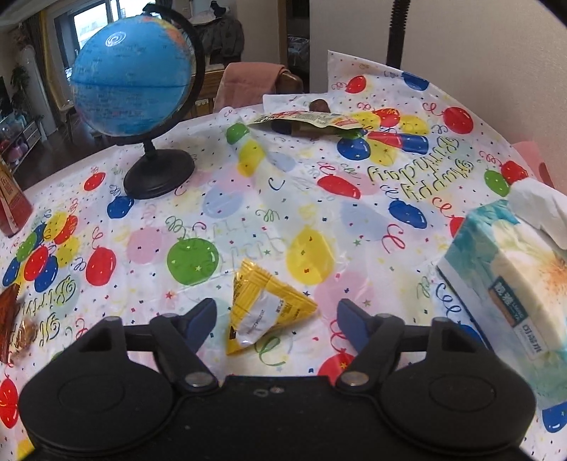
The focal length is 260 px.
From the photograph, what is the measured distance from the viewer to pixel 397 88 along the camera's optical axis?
12.55 inches

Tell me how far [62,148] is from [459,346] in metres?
3.78

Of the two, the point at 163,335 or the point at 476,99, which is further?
the point at 476,99

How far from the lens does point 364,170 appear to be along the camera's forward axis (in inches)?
11.13

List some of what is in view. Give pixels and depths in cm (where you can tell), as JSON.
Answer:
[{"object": "blue globe", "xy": [132, 74], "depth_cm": 16.6}, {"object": "green snack packet", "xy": [308, 120], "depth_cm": 31.5}, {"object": "yellow triangular snack packet", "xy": [264, 307], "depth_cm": 14.8}, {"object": "tissue box", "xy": [510, 283]}]

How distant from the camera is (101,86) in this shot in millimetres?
159

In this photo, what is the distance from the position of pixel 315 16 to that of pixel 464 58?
604 millimetres

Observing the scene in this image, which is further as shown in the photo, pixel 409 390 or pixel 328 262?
pixel 328 262

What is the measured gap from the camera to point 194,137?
36.5cm

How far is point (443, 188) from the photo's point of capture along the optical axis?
250 millimetres

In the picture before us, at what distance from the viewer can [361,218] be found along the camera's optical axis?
0.21 meters

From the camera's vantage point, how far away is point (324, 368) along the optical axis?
15.2 cm

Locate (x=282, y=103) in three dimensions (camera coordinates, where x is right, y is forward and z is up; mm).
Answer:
(7, 429, 247)

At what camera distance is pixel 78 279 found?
0.20m

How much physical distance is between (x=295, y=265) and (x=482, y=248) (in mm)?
140

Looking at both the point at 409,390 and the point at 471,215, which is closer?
the point at 409,390

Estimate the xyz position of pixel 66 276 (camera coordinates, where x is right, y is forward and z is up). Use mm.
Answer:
(-217, 204, -36)

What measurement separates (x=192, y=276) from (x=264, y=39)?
76.11 inches
